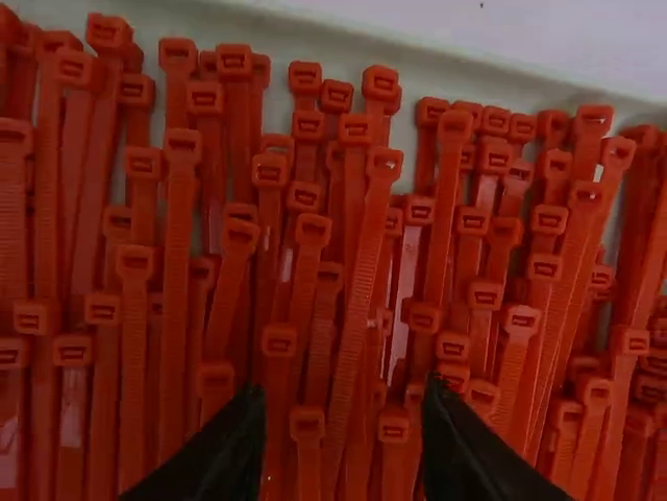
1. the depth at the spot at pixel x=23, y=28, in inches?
4.0 in.
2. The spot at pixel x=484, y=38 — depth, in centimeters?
12.8 cm.
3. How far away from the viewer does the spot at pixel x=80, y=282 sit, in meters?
0.106 m.
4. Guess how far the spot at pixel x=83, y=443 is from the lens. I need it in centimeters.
10.7 cm.
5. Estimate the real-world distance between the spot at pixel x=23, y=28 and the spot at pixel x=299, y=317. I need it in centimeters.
10.0 cm.
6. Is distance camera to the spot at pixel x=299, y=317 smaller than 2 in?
No.
